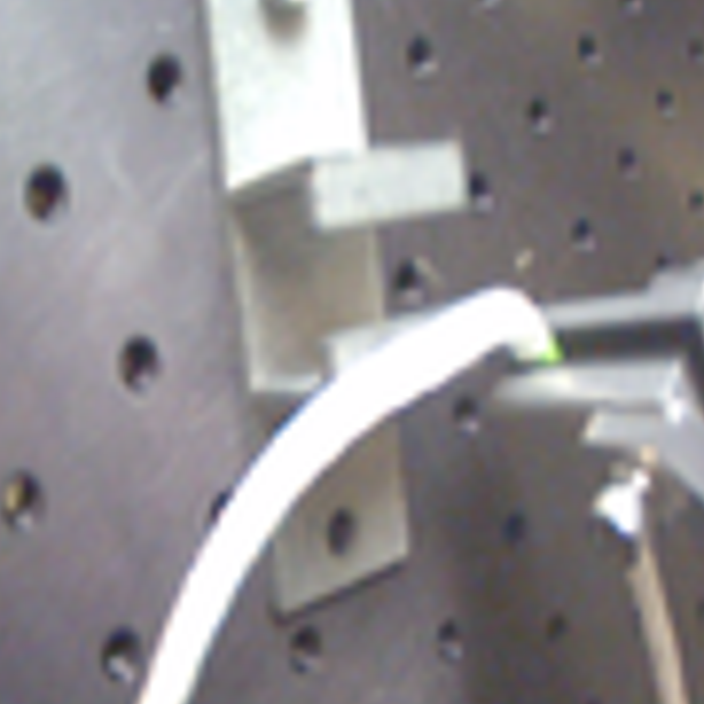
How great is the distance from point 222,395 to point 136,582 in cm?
2.7

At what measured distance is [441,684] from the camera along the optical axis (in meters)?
0.161

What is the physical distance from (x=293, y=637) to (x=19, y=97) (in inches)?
3.39

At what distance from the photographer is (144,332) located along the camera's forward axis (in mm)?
125

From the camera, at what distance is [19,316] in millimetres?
113

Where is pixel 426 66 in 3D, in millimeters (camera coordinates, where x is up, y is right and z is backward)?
(43, 15, -162)

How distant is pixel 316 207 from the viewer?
0.110m

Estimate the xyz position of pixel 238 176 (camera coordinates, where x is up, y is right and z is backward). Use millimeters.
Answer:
(21, -18, -131)

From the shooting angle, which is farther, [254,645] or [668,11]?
[668,11]

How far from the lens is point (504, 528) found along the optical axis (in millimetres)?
177

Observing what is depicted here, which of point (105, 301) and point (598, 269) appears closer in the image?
point (105, 301)

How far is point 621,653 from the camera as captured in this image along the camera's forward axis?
7.80 inches

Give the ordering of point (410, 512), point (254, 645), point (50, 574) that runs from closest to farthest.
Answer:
1. point (50, 574)
2. point (254, 645)
3. point (410, 512)

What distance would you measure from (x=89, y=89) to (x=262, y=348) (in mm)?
42

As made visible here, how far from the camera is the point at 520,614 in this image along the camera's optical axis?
175 millimetres

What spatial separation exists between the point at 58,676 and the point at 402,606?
2.65 inches

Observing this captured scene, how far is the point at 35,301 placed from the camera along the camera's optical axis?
115mm

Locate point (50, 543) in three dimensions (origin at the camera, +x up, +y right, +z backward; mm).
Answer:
(-21, -45, -116)

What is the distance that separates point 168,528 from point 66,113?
0.168 feet

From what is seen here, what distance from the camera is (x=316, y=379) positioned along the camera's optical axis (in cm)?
12.2

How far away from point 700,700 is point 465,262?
0.135 meters

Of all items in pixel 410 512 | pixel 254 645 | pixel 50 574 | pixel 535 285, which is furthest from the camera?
pixel 535 285

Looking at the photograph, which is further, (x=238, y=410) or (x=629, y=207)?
(x=629, y=207)
